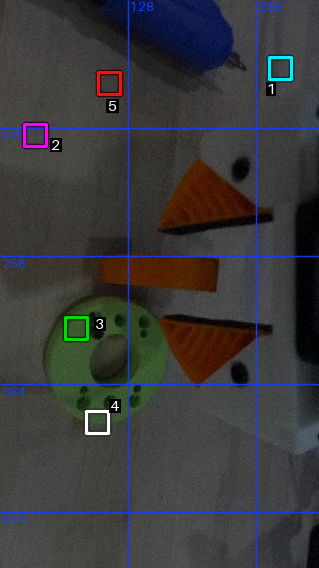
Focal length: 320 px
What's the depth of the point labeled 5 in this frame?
24.2 cm

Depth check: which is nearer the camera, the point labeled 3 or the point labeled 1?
the point labeled 3

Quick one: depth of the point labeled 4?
22.3 cm

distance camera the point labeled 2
21.8 cm

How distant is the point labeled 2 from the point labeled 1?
26.5 cm

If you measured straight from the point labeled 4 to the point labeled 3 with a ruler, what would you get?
6.8 cm

